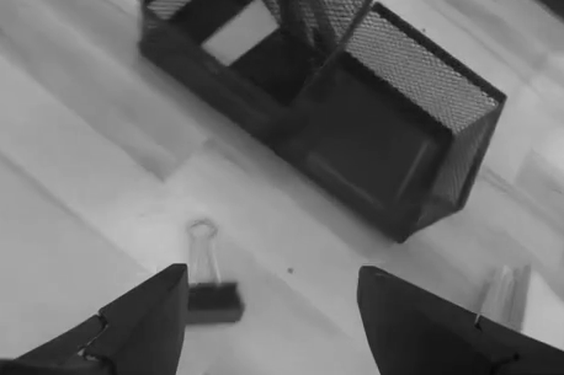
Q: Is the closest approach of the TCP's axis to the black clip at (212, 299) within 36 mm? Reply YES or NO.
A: NO
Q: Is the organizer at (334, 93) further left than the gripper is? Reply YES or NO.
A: NO
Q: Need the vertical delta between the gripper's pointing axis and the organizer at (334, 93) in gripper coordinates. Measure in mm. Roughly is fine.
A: up 35 mm
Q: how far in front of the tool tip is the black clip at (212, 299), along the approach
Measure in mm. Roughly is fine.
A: 79 mm
